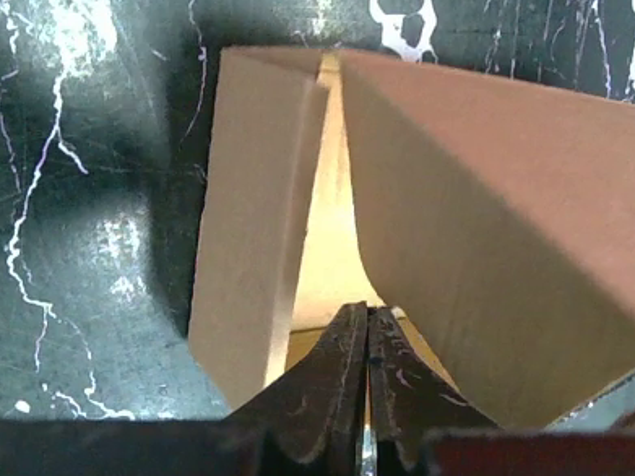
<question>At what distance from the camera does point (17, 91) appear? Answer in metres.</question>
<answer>Point (17, 91) sits about 0.153 m away.</answer>
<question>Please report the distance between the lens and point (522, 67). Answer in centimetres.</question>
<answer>23.1 cm, roughly.</answer>
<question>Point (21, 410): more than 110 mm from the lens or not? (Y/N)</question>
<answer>Y</answer>
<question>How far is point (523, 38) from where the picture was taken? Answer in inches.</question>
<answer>8.9 in from the camera.</answer>
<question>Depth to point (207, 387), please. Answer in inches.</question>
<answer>About 8.3 in.</answer>
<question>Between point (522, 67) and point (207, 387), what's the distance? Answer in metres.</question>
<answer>That's roughly 0.161 m.</answer>
